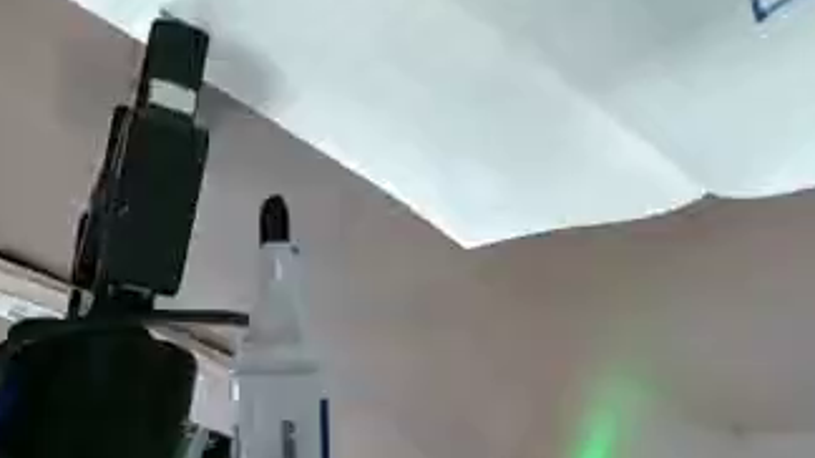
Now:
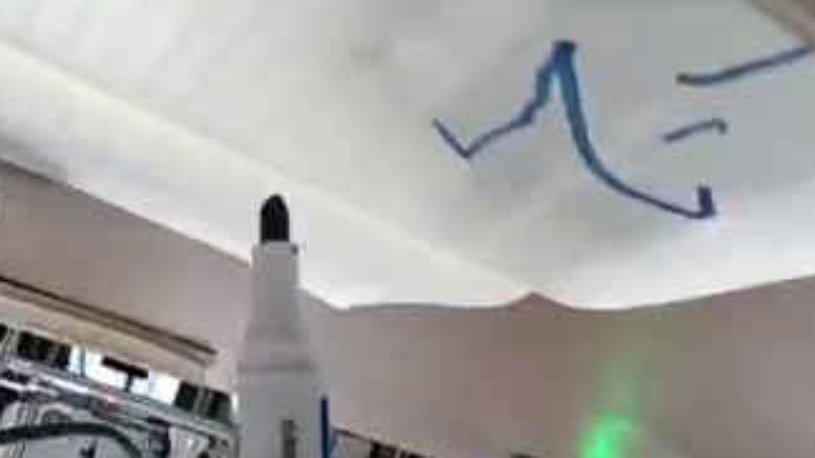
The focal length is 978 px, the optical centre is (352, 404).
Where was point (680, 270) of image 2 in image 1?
out of view
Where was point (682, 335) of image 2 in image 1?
[796, 258]
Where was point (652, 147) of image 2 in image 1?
out of view
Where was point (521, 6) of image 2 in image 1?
out of view
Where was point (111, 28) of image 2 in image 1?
out of view
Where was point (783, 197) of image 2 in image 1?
out of view
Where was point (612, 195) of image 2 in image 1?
out of view
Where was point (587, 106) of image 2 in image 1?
out of view
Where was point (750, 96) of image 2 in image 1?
out of view
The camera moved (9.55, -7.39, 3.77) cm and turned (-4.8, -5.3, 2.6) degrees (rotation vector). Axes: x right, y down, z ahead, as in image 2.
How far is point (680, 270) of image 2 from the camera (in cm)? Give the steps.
Same point in image 1: out of view, so can't triangulate
Depth by eye ≈ 21.2 cm
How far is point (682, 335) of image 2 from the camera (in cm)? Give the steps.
Same point in image 1: (796, 258)
Lens distortion: small
Corrected for the turn = (796, 258) rotated by (4.8, 5.3, -2.6) degrees = (910, 140)
Parallax in x = 910 − 682 = 228 px
Pixels from centre = 910 − 352 = 558 px
Depth = (focal length × move right − pixels from centre × move ahead) / parallax = (978 × 9.55 − 558 × 3.77) / 228 = (9339.9 − 2103.66) / 228 = 7236.24 / 228 = 31.7 cm
